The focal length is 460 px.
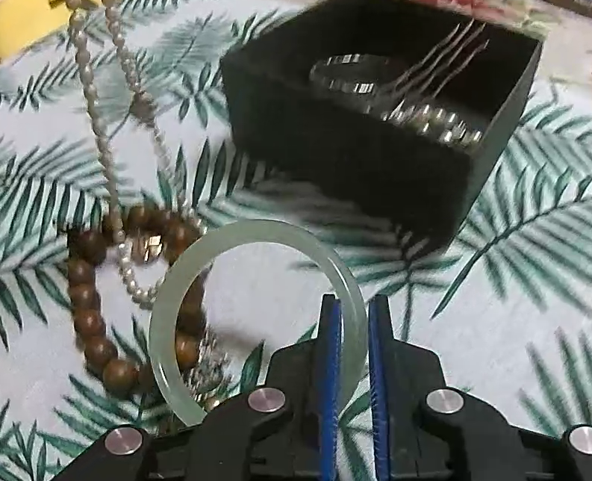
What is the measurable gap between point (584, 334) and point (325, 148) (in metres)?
0.139

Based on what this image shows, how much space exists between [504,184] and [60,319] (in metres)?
0.224

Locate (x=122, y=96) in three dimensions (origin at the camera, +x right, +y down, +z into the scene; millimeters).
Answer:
(-123, -96, 292)

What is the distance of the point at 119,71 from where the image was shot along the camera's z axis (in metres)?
0.317

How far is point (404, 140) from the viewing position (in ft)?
0.550

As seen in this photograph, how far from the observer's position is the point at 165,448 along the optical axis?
0.079 m

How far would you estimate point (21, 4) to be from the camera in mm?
536

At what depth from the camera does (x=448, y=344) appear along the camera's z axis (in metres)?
0.168

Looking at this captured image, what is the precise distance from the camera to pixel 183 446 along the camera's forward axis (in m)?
0.080

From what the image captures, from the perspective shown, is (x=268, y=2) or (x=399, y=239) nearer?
(x=399, y=239)

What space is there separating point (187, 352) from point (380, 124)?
111 mm

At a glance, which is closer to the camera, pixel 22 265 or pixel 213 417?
pixel 213 417

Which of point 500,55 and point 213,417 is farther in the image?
point 500,55

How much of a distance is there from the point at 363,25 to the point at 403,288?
0.595ft

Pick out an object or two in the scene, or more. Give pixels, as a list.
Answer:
- pearl necklace (93, 110)
- jade bangle (238, 297)

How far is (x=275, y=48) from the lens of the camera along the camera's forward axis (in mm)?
229

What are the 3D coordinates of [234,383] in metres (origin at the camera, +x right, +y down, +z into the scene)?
(-0.024, 0.053, 0.164)

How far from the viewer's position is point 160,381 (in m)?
0.136
